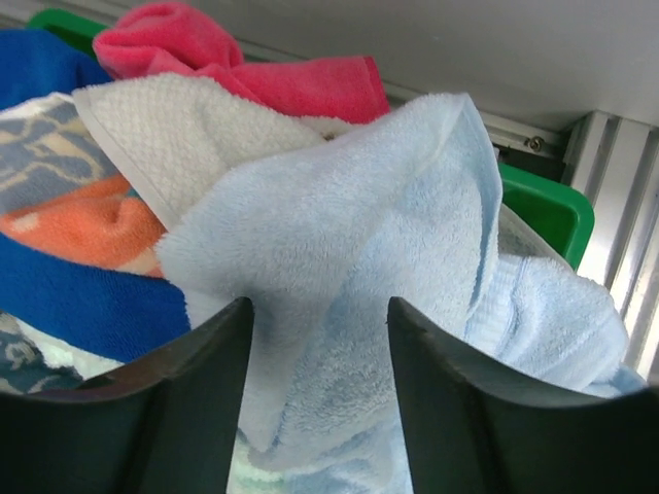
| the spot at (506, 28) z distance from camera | 23.6 cm |
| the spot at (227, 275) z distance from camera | 14.5 cm |
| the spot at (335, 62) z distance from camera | 23.2 cm |
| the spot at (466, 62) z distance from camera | 28.1 cm |
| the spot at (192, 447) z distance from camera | 8.3 cm |
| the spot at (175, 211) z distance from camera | 17.2 cm |
